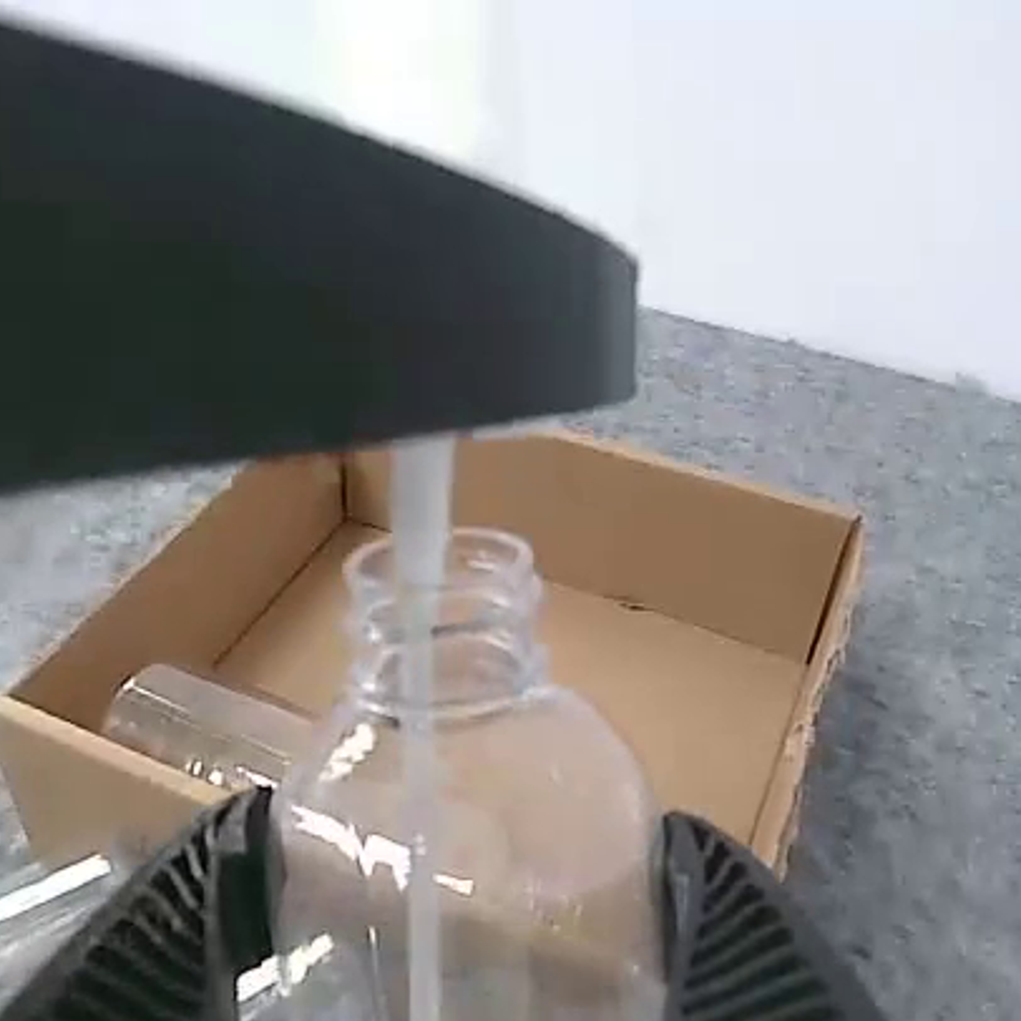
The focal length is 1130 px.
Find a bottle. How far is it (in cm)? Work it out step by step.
Location: (549, 818)
Edge pixels: (274, 874), (651, 863)
Size in the image = sqrt((651 - 274)^2 + (874 - 863)^2) = 377 px
Real size: about 4.1 cm
Distance = focal length * real size / size in the image = 1130 * 4.1 / 377 = 12.3 cm
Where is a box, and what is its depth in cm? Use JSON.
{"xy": [700, 589], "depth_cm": 32.7}
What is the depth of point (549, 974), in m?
0.118
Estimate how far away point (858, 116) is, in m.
0.403
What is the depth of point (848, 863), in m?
0.278
